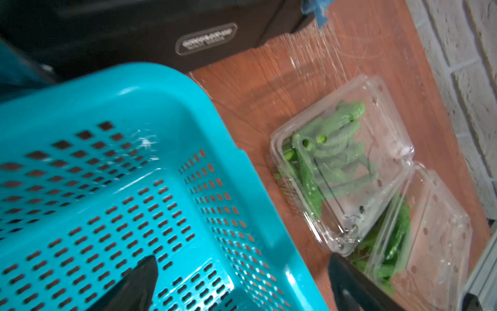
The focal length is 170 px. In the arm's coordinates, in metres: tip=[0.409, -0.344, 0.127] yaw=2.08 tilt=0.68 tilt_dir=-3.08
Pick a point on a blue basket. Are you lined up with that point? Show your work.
Blue basket: pixel (128, 178)
Going straight down, the gripper lands at: (224, 233)
Error right in the picture: about -0.083 m
Error up in the picture: about 0.043 m
Picture right, in the arm's axes = (cos(yaw), sin(yaw)) = (cos(2.08), sin(2.08)) = (-0.487, 0.873)
Picture up, in the arm's axes = (-sin(yaw), cos(yaw)) = (-0.873, -0.487)
Move = error right * picture right + error up * picture up = -0.083 * (-0.487, 0.873) + 0.043 * (-0.873, -0.487) = (0.003, -0.093) m
New position = tip + move = (0.409, -0.344) + (0.003, -0.093) = (0.412, -0.437) m
Distance to move = sqrt(0.003^2 + (-0.093)^2) = 0.093 m
Lined up (within 0.02 m)? 0.093 >= 0.02, so no
